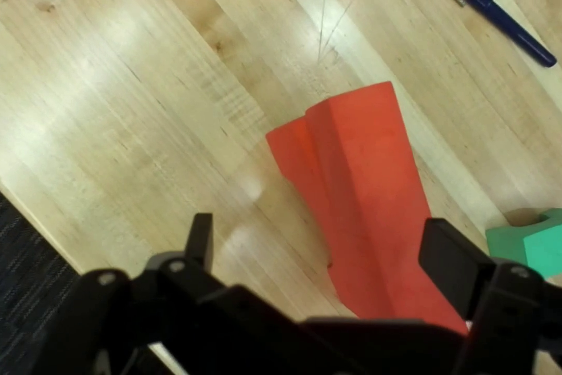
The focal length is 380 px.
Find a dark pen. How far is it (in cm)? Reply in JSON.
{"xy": [536, 51], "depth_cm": 32.7}
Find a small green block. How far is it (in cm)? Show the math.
Location: (541, 245)
Opposite edges: (533, 224), (550, 276)
Apparent span = sqrt((550 - 533)**2 + (276 - 224)**2) = 55 px
Actual span ~ 4.2 cm
Distance = focal length * actual span / apparent span = 380 * 4.2 / 55 = 29.0 cm
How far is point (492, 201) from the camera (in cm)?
33.5
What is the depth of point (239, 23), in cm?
29.8
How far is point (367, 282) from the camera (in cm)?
21.8
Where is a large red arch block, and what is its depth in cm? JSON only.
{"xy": [342, 152], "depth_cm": 19.2}
